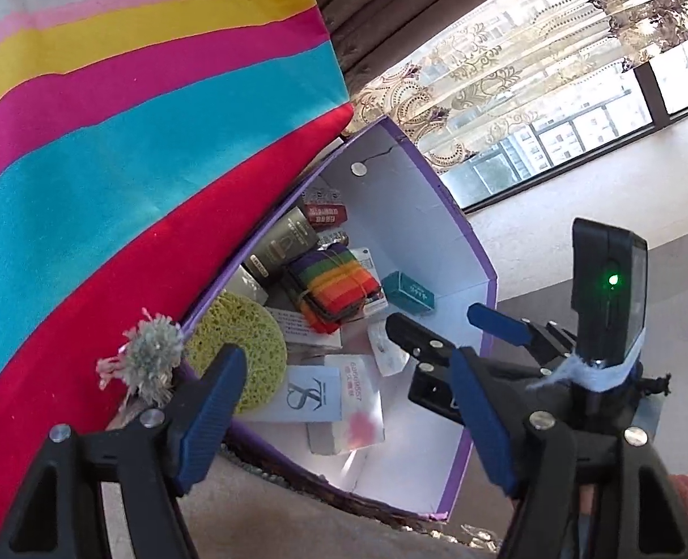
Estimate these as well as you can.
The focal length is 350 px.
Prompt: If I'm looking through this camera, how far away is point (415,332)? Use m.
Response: 0.195 m

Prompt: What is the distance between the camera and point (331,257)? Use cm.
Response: 27.7 cm

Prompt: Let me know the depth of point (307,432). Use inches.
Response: 11.1 in

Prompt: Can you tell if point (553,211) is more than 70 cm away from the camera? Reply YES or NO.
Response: YES

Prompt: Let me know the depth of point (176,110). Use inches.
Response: 7.1 in

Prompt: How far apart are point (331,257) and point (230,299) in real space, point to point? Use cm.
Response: 9.4 cm

